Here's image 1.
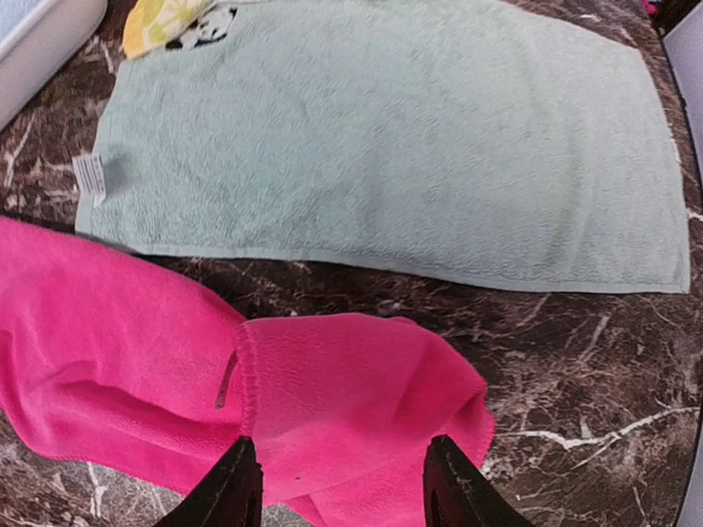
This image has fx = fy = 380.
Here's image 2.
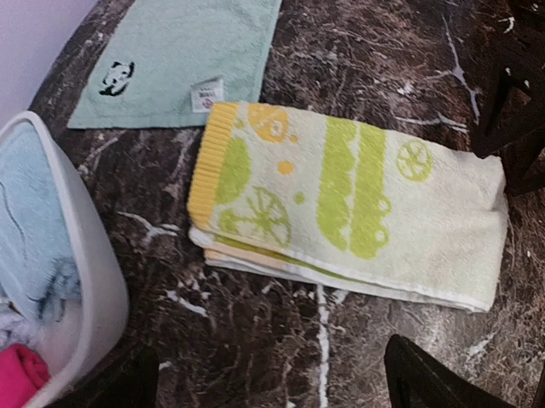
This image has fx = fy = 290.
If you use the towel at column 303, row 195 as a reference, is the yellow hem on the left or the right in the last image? Left.
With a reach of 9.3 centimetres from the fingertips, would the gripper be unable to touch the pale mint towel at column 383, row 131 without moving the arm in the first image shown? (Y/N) Y.
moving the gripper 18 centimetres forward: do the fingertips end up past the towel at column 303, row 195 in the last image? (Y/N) Y.
